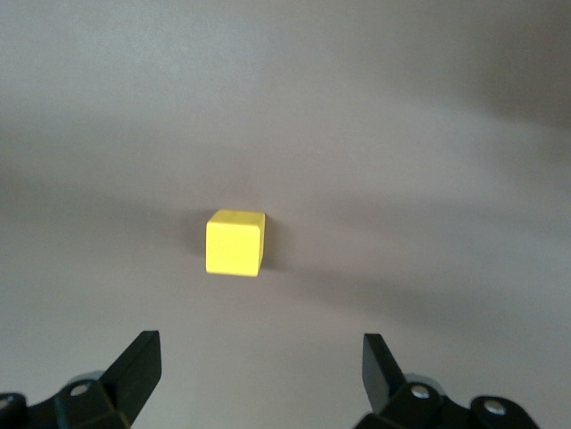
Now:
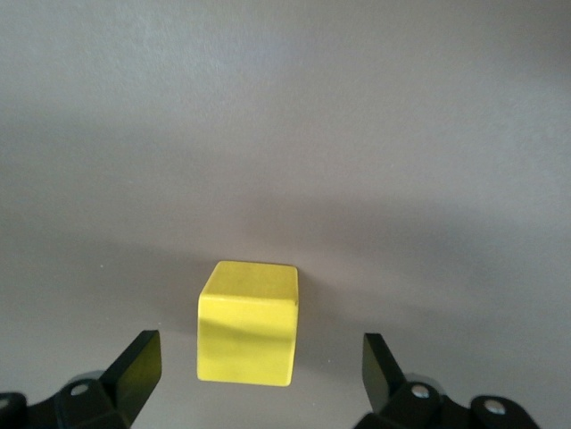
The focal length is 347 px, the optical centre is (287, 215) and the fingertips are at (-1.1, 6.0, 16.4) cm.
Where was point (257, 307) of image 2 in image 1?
[239, 229]
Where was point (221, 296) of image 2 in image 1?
[220, 222]
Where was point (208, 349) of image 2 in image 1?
[212, 253]
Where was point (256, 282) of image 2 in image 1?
[240, 218]
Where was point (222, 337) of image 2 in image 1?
[220, 246]
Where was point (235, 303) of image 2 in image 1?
[228, 226]
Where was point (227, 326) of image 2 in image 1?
[223, 240]
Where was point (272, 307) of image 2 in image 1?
[248, 228]
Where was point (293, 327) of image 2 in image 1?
[259, 239]
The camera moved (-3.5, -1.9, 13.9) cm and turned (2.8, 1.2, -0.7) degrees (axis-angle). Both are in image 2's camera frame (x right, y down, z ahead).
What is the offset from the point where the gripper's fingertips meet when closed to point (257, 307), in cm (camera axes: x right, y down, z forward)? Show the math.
Same point in image 1: (239, 229)
Lens distortion: small
Without the rotation = (239, 229) rotated by (-2.8, -1.2, 0.7) degrees = (231, 245)
Disparity in y = 245 - 307 = -62 px
Pixels from centre = 245 - 215 = 30 px
Depth = (focal length * move down - pixels from centre * move ahead) / disparity = (347 * (-1.9) - 30 * 13.9) / (-62) = (-659.3 - 417) / (-62) = -1076.3 / (-62) = 17.4 cm
Right of the camera = (x - centre x) * depth / focal length = (257 - 287) * 17.4 / 347 = -1.5 cm
Down from the camera = (y - centre y) * depth / focal length = (307 - 215) * 17.4 / 347 = 4.6 cm
Offset = (right, down, depth) - fingertips = (-1.5, 4.6, 17.4) - (-1.1, 6.0, 16.4) = (-0.4, -1.4, 1.0) cm
Would closing now pinch that exact spot? maybe
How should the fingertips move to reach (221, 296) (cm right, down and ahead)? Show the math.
Same point in image 1: (220, 222)
Lens distortion: small
Without the rotation = (220, 222) rotated by (-2.8, -1.2, 0.7) degrees = (212, 238)
Disparity in y = 238 - 296 = -58 px
Pixels from centre = 238 - 215 = 23 px
Depth = (focal length * move down - pixels from centre * move ahead) / disparity = (347 * (-1.9) - 23 * 13.9) / (-58) = (-659.3 - 319.7) / (-58) = -979 / (-58) = 16.9 cm
Right of the camera = (x - centre x) * depth / focal length = (221 - 287) * 16.9 / 347 = -3.2 cm
Down from the camera = (y - centre y) * depth / focal length = (296 - 215) * 16.9 / 347 = 3.9 cm
Offset = (right, down, depth) - fingertips = (-3.2, 3.9, 16.9) - (-1.1, 6.0, 16.4) = (-2.1, -2.1, 0.5) cm
Would closing now pinch that exact spot? no
